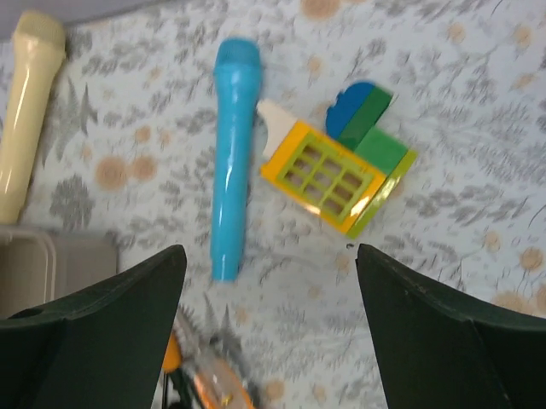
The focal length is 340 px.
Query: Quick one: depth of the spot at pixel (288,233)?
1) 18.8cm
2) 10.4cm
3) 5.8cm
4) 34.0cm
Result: 4
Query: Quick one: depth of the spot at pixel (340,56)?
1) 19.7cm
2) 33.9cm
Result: 2
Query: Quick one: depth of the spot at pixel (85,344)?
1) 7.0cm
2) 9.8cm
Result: 1
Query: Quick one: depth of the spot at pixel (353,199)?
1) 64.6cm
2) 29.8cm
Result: 2
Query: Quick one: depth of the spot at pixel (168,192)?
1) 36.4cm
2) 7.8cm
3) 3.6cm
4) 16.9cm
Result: 1
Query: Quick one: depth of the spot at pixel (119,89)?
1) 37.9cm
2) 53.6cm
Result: 1
